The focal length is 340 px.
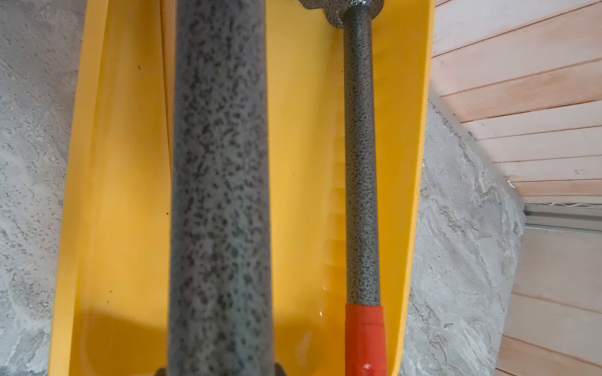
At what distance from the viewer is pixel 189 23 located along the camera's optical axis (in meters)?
0.06

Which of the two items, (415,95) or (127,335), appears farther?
(415,95)

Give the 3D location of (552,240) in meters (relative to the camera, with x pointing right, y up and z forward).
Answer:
(0.406, -0.082, 0.695)

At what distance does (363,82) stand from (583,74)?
0.27 meters

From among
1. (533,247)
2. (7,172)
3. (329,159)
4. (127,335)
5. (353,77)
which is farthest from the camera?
(533,247)

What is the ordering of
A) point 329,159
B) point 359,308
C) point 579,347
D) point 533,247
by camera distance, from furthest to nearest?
point 533,247 > point 579,347 > point 329,159 > point 359,308

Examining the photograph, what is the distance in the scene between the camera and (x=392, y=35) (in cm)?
29.7

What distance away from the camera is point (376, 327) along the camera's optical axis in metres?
0.23

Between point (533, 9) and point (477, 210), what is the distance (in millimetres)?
261

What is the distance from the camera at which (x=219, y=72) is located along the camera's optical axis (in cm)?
6.0

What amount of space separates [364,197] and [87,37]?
190 millimetres

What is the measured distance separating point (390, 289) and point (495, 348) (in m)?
0.43

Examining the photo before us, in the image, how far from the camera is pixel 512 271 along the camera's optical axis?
63.8 centimetres

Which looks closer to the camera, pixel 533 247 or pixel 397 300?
pixel 397 300

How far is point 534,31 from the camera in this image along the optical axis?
37.5 cm

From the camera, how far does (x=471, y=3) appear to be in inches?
14.04

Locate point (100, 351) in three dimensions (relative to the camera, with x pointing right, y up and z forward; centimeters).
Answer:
(-11.9, -9.2, 18.1)

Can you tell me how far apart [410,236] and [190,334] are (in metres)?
0.24

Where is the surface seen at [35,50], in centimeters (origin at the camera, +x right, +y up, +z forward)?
(-14.7, 7.2, 16.0)

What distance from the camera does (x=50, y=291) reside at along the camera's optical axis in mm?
169

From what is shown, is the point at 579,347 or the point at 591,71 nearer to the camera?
the point at 591,71

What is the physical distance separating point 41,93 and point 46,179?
4.6 cm

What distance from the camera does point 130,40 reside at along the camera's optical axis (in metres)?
0.18
